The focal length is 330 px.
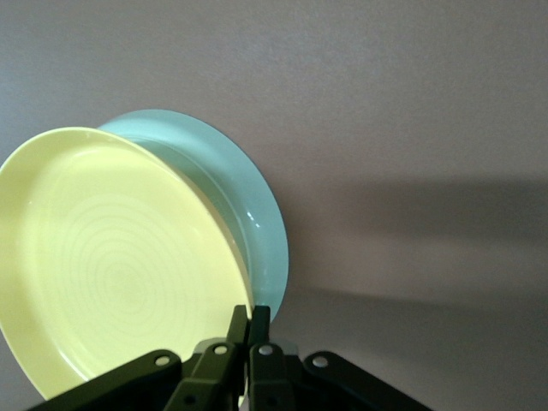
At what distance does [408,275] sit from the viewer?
18.5cm

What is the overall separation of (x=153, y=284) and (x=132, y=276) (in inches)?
0.63

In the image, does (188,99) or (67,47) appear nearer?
(188,99)

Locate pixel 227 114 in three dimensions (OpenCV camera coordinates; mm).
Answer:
(-29, -55, 198)

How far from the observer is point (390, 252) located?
185mm

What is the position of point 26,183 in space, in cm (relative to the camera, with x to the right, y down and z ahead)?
(-15.2, -1.4, 19.9)

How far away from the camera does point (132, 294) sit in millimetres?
205

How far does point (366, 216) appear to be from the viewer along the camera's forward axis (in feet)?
0.61

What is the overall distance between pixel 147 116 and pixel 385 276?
0.584 ft

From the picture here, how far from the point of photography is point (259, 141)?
7.69 inches

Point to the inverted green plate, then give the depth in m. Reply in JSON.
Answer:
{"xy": [249, 205], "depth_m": 0.201}

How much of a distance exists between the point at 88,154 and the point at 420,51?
0.606ft

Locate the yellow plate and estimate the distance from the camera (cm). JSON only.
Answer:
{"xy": [110, 258], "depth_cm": 20.4}

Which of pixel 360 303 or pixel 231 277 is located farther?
pixel 360 303

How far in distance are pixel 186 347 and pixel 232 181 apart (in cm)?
10.2

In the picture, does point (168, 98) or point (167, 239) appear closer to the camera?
point (167, 239)

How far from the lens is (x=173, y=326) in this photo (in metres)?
0.20

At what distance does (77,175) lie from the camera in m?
0.19

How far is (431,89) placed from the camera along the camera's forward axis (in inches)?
6.37
